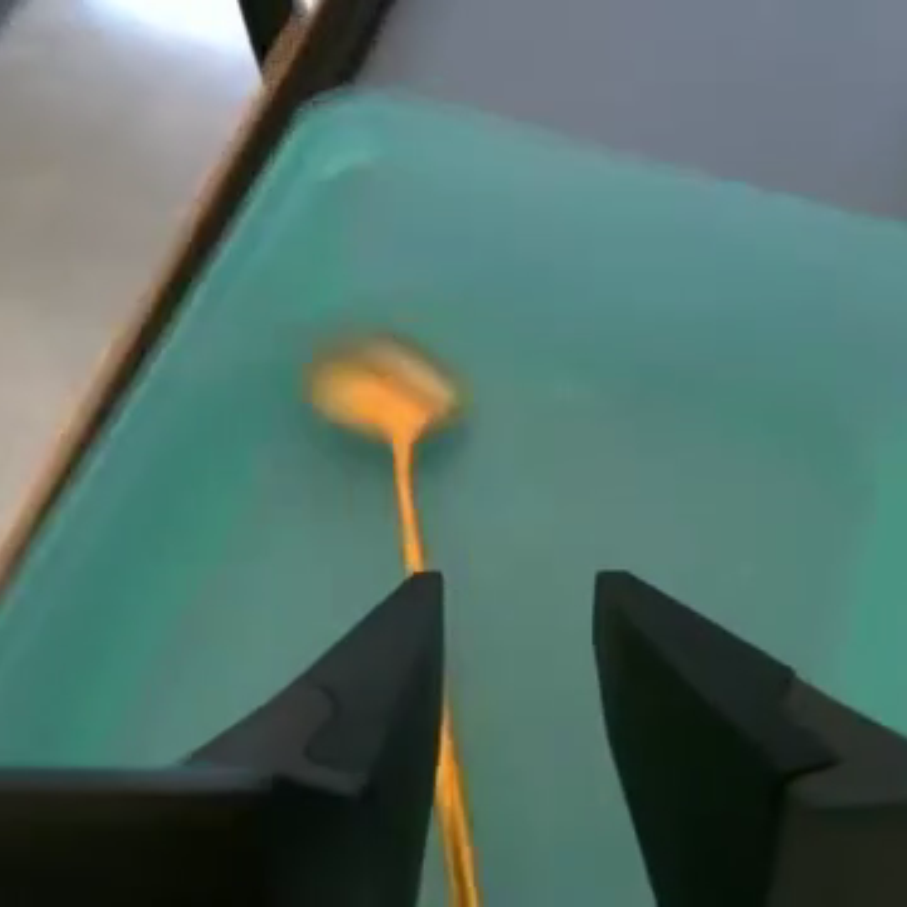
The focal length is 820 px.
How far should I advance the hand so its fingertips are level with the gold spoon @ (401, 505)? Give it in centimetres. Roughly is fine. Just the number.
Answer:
11
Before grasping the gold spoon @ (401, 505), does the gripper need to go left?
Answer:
yes
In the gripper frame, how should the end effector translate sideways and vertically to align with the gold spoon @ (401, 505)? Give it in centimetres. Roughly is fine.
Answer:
left by 2, down by 3
